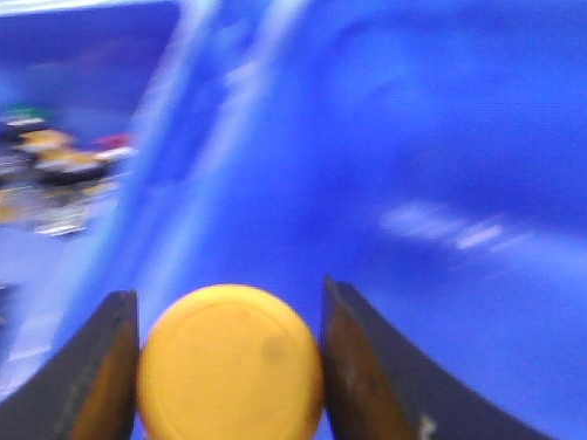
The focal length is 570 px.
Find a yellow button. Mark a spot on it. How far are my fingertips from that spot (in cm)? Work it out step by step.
Where the fingertips would meet: at (230, 330), depth ≈ 11.7 cm
Yellow button: at (231, 386), depth ≈ 10.3 cm
Ahead = object depth - fingertip depth = 10.3 - 11.7 = -1.4 cm
Right of the fingertips ≈ 0.0 cm
Down from the fingertips ≈ 0.6 cm
Total distance = √(ahead² + right² + down²) = √((-1.4)² + 0.0² + 0.6²) = 1.5 cm
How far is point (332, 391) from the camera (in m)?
0.106
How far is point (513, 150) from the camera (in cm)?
30.9
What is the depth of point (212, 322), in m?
0.107
